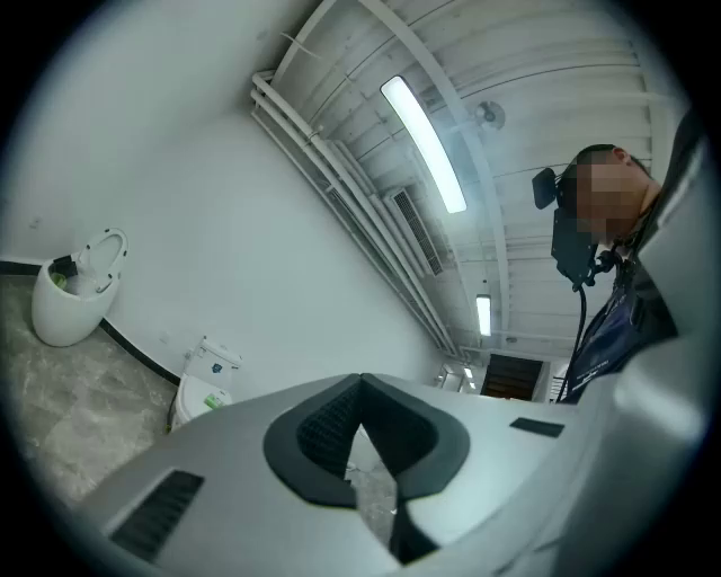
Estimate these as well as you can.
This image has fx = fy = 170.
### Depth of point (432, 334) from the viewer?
Somewhere near 183.5in.

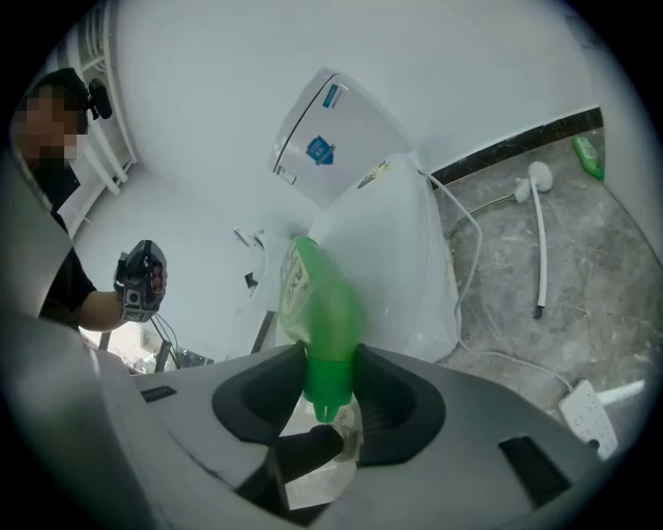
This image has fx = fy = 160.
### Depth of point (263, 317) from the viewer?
Somewhere near 79.3in.

